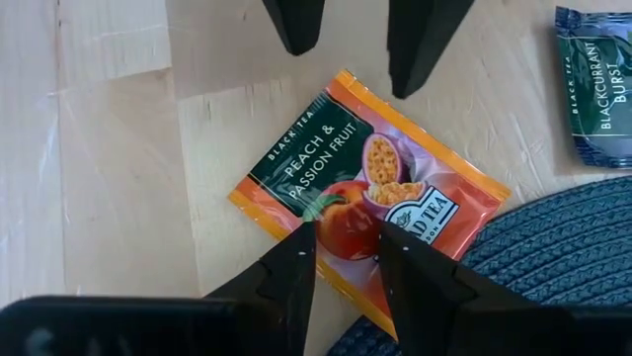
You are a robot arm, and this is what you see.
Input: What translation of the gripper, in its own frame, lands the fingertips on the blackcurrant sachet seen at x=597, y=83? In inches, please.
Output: Go 3.6 inches to the right, 1.9 inches up and 1.0 inches forward.
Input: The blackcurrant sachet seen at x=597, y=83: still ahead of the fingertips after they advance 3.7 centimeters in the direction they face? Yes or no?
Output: No.
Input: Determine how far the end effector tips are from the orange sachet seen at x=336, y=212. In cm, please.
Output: roughly 0.9 centimeters
